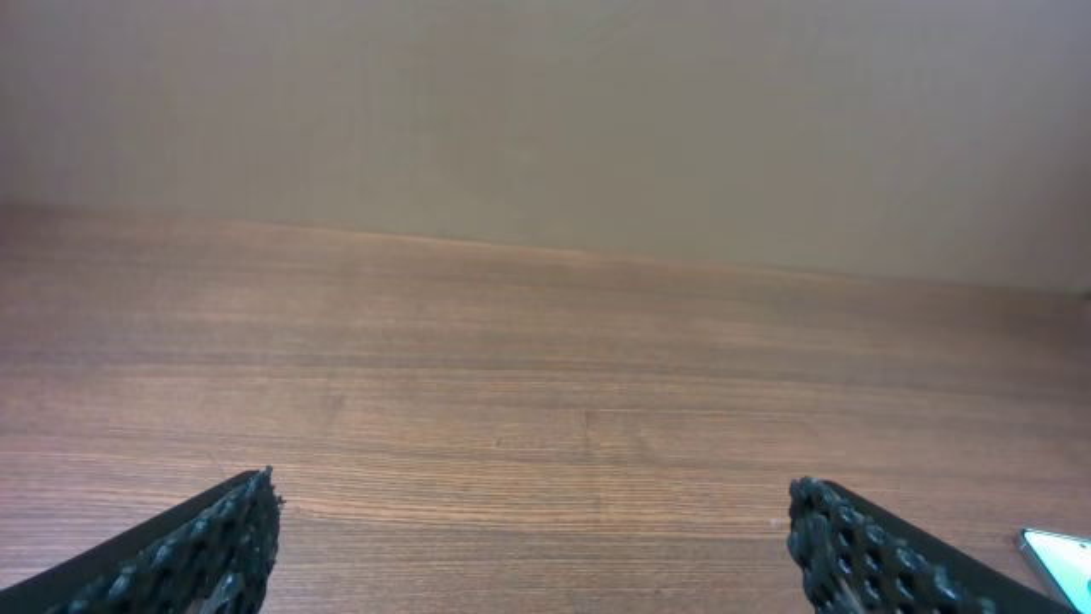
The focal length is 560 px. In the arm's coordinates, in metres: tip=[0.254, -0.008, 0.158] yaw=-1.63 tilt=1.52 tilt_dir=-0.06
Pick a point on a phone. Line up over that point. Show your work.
Phone: at (1054, 553)
Going straight down, the gripper lands: below the image
Offset right in the image ≈ 0.317 m
Offset up in the image ≈ 0.143 m
Image right, in the arm's axes = (cos(yaw), sin(yaw)) = (cos(-1.63), sin(-1.63)) = (-0.059, -0.998)
Image up, in the arm's axes = (-sin(yaw), cos(yaw)) = (0.998, -0.059)
Move = offset right · image right + offset up · image up = 0.317 · (-0.059, -0.998) + 0.143 · (0.998, -0.059) = (0.124, -0.325) m
New position = tip + move = (0.254, -0.008) + (0.124, -0.325) = (0.378, -0.333) m
Distance to move = √(0.124² + (-0.325)²) = 0.348 m
Already lined up (within 0.02 m)? 0.348 ≥ 0.02, so no
